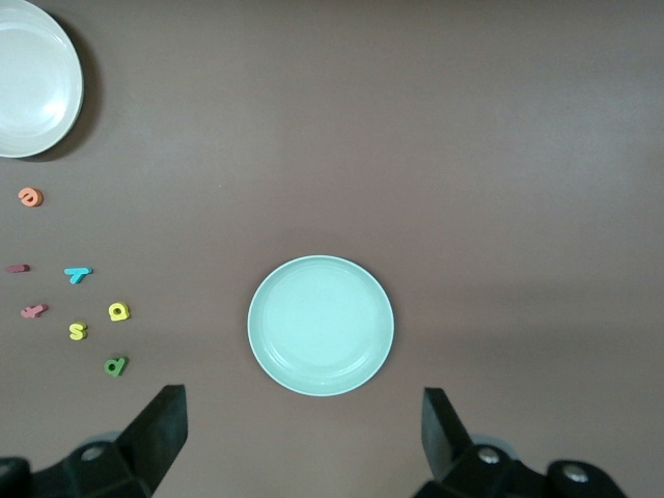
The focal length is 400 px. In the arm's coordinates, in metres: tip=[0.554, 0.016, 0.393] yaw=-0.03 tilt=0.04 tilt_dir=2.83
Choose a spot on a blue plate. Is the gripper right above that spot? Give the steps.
Blue plate: pixel (322, 319)
Spot straight below the gripper: (336, 265)
Offset right in the picture ≈ -0.021 m
Offset up in the picture ≈ -0.077 m
Picture right, in the arm's axes = (cos(yaw), sin(yaw)) = (cos(-0.03), sin(-0.03)) = (1.000, -0.030)
Picture up, in the arm's axes = (-sin(yaw), cos(yaw)) = (0.030, 1.000)
Move = offset right * picture right + offset up * picture up = -0.021 * (1.000, -0.030) + (-0.077) * (0.030, 1.000) = (-0.023, -0.076) m
Target = tip + move = (0.554, 0.016) + (-0.023, -0.076) = (0.531, -0.060) m
Distance to move = sqrt((-0.023)^2 + (-0.076)^2) = 0.079 m
Lined up (within 0.02 m)? 0.079 >= 0.02, so no
